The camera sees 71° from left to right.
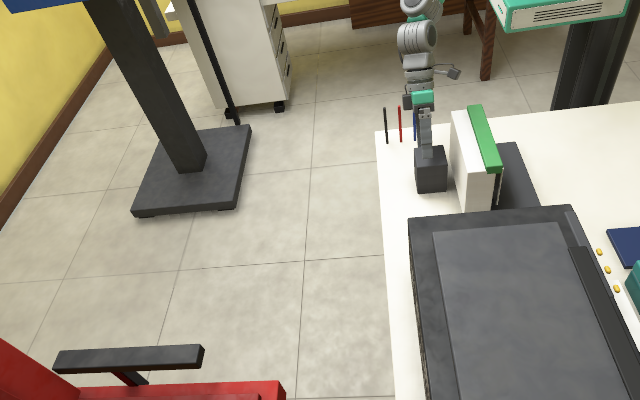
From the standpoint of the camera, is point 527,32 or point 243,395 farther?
point 527,32

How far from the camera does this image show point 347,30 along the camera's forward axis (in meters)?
3.396

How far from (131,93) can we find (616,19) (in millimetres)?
3031

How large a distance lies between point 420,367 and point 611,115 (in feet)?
2.971

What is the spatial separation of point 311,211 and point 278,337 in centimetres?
66.0

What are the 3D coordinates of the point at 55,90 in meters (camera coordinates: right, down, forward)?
(-1.830, -0.758, 3.123)

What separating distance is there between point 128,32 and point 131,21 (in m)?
0.047

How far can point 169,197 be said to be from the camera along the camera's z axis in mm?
2352

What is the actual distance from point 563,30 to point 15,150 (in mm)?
3501

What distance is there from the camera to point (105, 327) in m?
1.971

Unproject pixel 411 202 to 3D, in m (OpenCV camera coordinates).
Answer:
(0.235, 0.006, 1.160)

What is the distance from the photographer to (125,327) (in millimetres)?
1952

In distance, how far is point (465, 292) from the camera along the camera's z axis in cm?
73.6

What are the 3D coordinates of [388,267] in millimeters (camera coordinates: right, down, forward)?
(158, 156, 1040)

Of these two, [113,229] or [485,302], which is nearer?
[485,302]

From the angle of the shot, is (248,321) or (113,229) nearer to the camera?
(248,321)

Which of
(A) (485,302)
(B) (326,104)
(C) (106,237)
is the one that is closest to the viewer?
(A) (485,302)

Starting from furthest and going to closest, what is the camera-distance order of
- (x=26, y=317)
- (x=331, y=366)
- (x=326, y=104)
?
1. (x=326, y=104)
2. (x=26, y=317)
3. (x=331, y=366)

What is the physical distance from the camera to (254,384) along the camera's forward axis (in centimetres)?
115.1

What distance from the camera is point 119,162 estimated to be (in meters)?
2.773

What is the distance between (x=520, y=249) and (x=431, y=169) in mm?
375

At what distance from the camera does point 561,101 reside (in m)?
1.666

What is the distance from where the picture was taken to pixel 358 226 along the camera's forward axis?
2.104 metres
